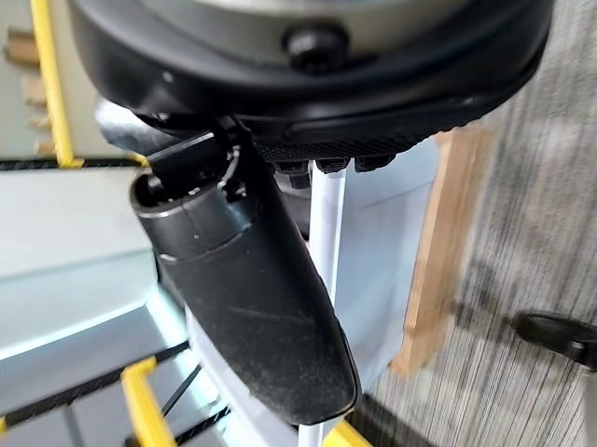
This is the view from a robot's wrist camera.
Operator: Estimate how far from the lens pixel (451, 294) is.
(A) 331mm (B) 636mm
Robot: (B)
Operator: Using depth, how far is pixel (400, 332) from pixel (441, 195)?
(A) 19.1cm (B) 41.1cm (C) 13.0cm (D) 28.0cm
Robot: (D)
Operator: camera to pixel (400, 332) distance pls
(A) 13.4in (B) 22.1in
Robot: (B)
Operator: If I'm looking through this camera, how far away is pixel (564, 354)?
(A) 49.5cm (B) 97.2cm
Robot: (A)
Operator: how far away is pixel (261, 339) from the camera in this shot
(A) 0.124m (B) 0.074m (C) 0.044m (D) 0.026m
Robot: (B)
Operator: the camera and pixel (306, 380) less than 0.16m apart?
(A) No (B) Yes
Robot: (B)
